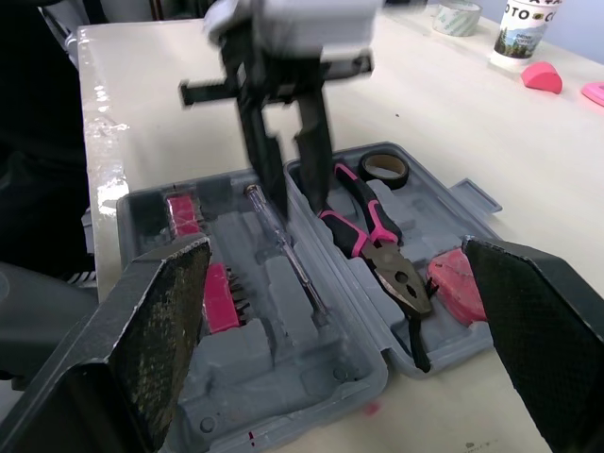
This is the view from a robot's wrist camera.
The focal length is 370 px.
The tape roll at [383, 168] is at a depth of 32.1 cm.
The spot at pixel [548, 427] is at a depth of 6.8 cm.
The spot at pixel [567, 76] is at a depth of 52.5 cm.
